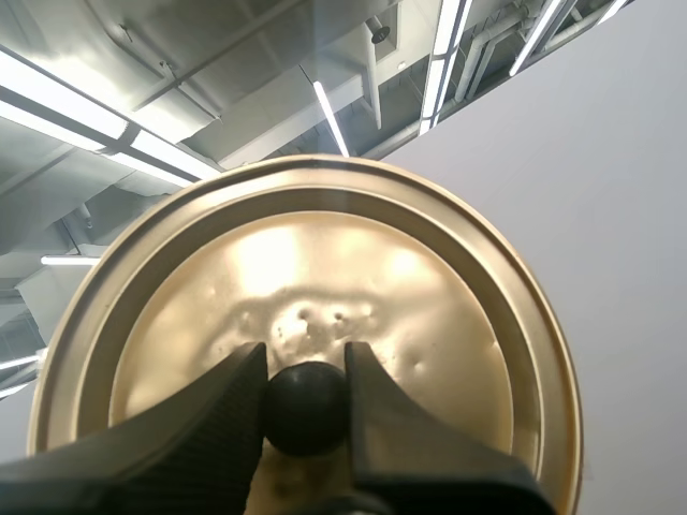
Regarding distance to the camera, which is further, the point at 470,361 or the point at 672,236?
the point at 672,236

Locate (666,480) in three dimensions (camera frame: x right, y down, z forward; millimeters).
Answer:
(269, 191, 354)

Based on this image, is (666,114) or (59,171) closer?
(666,114)

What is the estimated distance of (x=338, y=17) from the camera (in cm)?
245.8

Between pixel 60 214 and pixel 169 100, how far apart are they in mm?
1196

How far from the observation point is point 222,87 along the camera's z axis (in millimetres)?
2568

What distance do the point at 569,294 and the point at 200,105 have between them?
106.04 inches

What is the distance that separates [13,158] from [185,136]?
960 millimetres

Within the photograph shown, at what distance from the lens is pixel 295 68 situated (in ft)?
9.187

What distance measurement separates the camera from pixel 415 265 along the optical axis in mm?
148

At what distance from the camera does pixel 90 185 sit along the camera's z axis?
8.950 ft

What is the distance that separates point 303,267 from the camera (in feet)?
0.483

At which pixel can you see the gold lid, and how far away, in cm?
(323, 269), 14.7 cm

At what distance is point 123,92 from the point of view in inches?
90.57

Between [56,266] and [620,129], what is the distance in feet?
13.439

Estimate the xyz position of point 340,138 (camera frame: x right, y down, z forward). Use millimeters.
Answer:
(-97, -1100, 3903)

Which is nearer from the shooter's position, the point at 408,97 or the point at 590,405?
the point at 590,405

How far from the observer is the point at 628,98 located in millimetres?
514
